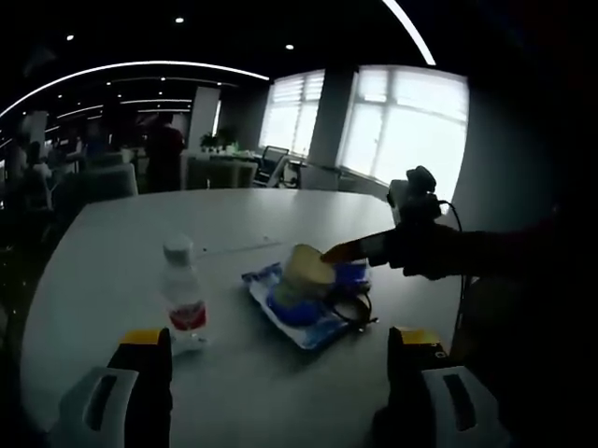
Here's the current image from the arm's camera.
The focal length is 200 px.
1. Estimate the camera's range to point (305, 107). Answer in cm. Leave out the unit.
336.1
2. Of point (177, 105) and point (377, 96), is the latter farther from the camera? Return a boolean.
false
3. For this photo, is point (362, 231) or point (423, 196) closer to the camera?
point (423, 196)
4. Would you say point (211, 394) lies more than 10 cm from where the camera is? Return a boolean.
true
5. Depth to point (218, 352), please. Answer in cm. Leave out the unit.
26.9
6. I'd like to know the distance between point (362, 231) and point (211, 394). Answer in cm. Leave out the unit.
77.0
